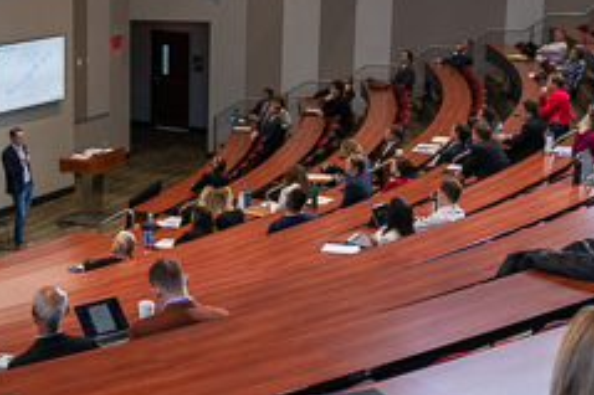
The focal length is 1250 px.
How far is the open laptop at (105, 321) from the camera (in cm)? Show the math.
Edges: (81, 328), (126, 317)
Physical size ≈ 20.9 cm
Apparent size = √((126 − 81)² + (328 − 317)²) = 46 px
Depth = focal length × physical size ÷ apparent size = 1250 × 20.9 ÷ 46 = 567.9 cm
